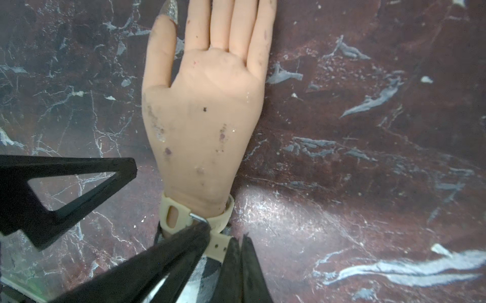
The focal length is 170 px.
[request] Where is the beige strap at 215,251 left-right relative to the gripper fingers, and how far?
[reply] 1.5 cm left
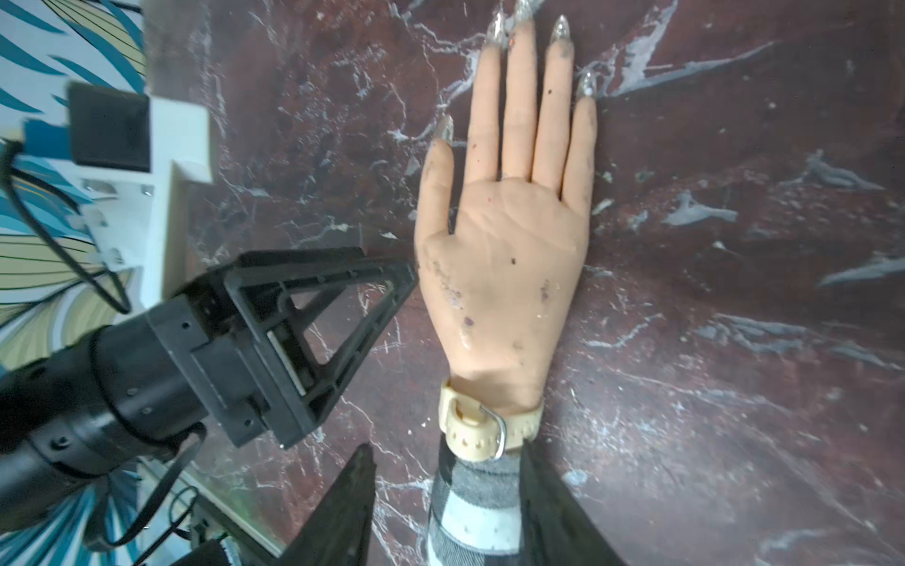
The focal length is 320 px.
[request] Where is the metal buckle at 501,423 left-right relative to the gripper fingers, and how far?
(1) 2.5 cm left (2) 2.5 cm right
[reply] 2
